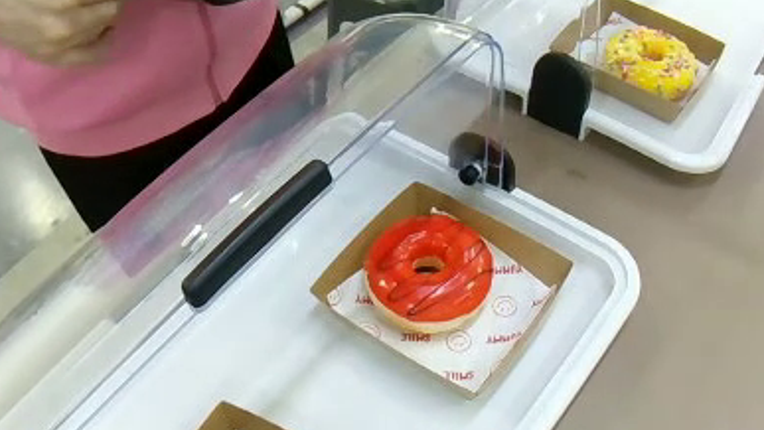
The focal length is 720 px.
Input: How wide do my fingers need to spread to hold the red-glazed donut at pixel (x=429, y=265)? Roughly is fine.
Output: 9 centimeters
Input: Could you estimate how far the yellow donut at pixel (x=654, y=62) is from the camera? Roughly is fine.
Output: 60 centimeters
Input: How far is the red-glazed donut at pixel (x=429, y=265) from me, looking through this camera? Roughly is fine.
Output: 51 centimeters
